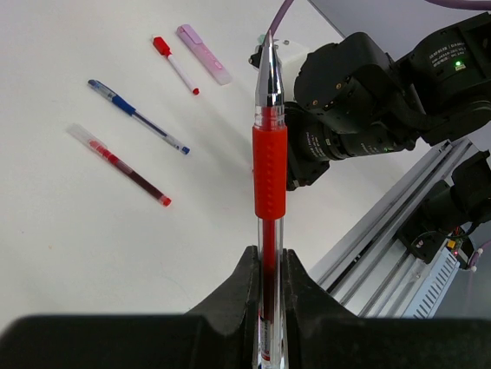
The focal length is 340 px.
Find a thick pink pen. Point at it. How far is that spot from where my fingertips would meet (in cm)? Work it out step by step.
Where the fingertips would meet: at (274, 255), depth ~ 14.9 cm
Thick pink pen: at (187, 35), depth ~ 52.6 cm
Forward = object depth - fingertip depth = 52.6 - 14.9 = 37.7 cm
Right of the fingertips ~ -14.1 cm
Down from the fingertips ~ -29.6 cm
Total distance = sqrt(forward**2 + right**2 + down**2) = sqrt(37.7**2 + (-14.1)**2 + (-29.6)**2) = 50.0 cm
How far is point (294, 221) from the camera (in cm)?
46.2
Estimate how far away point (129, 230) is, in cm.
36.3
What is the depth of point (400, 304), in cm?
47.1
